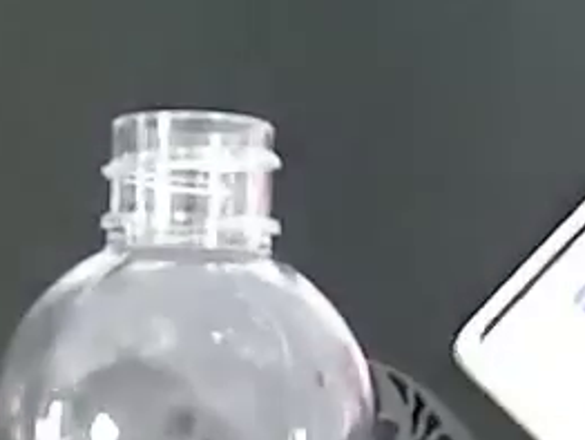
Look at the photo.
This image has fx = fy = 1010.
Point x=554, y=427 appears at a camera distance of 294mm.
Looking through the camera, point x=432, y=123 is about 311mm away.
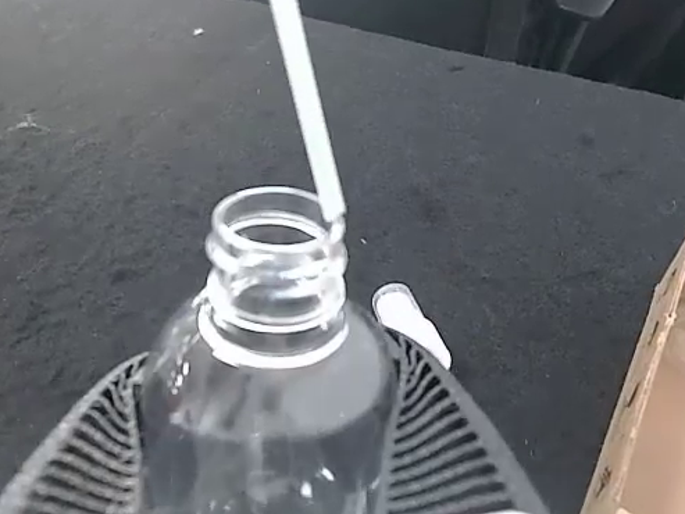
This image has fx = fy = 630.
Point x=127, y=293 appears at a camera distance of 313mm.
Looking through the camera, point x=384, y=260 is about 328mm away.
